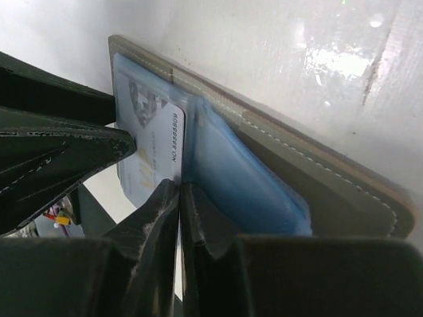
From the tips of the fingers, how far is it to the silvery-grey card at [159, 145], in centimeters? Approximately 2.1 centimeters.
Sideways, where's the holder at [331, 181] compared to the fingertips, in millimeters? Right by 47 millimeters.
